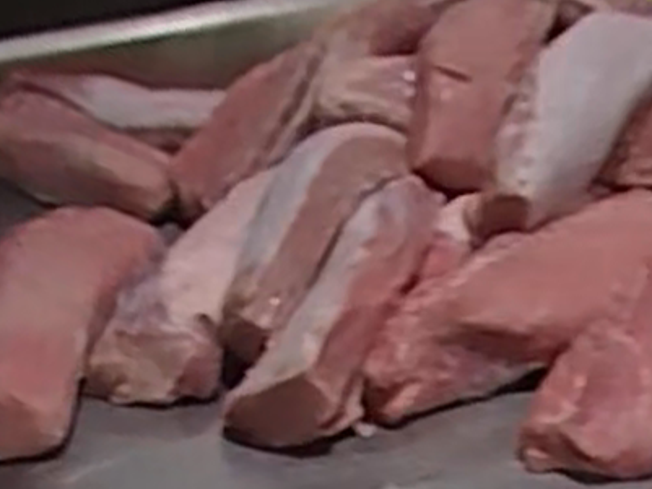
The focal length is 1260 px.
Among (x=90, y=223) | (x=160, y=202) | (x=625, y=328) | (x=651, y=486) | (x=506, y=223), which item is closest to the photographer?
(x=651, y=486)

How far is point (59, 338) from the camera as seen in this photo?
116.1 centimetres

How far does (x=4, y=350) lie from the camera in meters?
1.120

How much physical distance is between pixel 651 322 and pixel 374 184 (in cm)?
30.5

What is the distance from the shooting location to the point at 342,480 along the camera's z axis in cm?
104.5

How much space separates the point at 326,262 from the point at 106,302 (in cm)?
21.7

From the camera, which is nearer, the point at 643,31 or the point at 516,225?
the point at 516,225

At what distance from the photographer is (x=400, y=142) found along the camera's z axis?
1253 mm

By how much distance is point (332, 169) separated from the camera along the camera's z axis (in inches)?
49.14

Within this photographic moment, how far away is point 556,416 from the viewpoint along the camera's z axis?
1.024 metres

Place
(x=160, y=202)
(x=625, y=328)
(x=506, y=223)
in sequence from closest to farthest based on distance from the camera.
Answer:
1. (x=625, y=328)
2. (x=506, y=223)
3. (x=160, y=202)

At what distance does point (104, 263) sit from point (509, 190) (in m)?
0.414

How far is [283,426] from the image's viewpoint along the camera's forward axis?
1064 mm

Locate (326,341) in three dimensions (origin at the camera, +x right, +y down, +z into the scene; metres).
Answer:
(0.000, 0.082, 1.066)

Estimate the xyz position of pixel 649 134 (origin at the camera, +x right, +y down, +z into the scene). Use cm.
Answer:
(35.4, -12.1, 136.4)

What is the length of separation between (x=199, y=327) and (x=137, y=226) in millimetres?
230

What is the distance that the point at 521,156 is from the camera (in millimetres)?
1196

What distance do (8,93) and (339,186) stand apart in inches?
30.35

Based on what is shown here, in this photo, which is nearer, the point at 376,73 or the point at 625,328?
the point at 625,328

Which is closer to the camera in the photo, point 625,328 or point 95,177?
point 625,328

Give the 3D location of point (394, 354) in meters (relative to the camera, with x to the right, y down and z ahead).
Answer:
(0.059, 0.096, 1.089)

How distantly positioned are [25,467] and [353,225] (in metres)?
0.369

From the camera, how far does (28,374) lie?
109.8 centimetres
